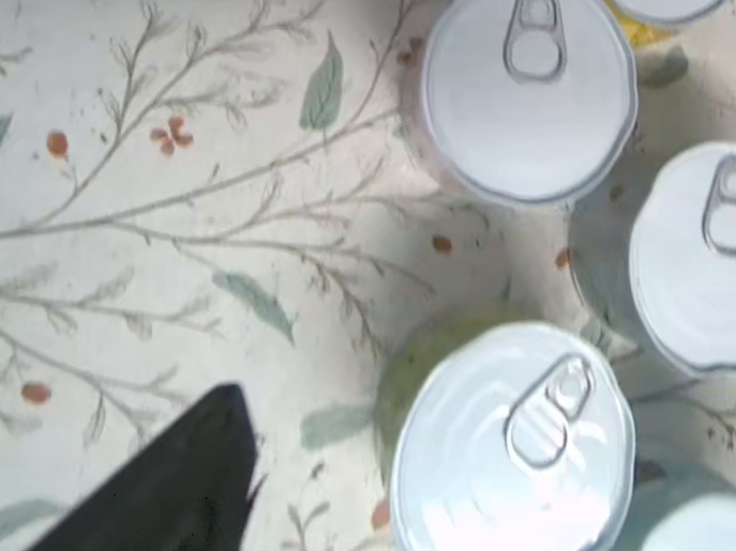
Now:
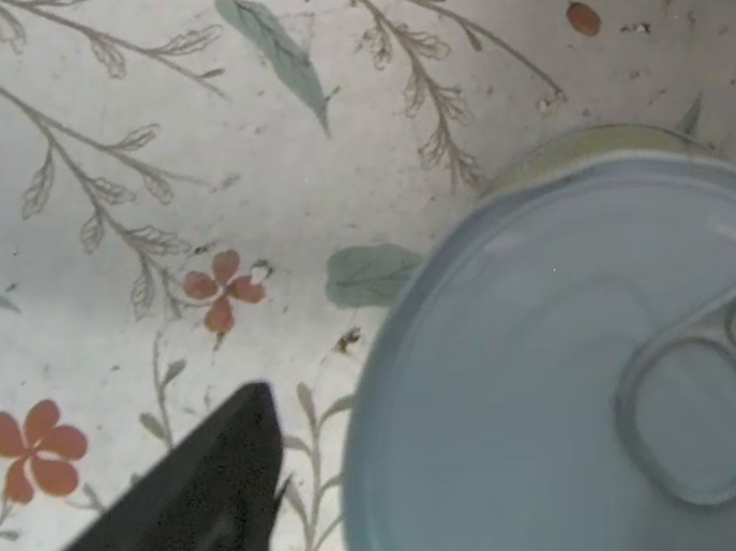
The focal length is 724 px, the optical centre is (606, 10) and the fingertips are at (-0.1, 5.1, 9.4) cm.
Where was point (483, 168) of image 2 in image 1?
[391, 344]
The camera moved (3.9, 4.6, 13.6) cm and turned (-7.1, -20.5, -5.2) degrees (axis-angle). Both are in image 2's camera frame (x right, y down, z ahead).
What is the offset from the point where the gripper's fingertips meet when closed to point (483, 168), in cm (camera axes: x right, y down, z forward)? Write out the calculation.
Same point in image 1: (391, 344)
Lens distortion: small
With the camera's turn undone = (391, 344) rotated by (7.1, 20.5, 5.2) degrees = (637, 221)
Shift in x = 637 - 483 = 154 px
Pixels from centre = 637 - 606 = 31 px
Depth = (focal length * move right - pixels from centre * move ahead) / shift = (724 * 3.9 - 31 * 13.6) / 154 = (2823.6 - 421.6) / 154 = 2402 / 154 = 15.6 cm
Right of the camera ~ -2.7 cm
Down from the camera ~ 3.2 cm
From the fingertips = (right, down, depth) - fingertips = (-2.7, 3.2, 15.6) - (-0.1, 5.1, 9.4) = (-2.6, -1.9, 6.2) cm
Is that point where the fingertips would close? no
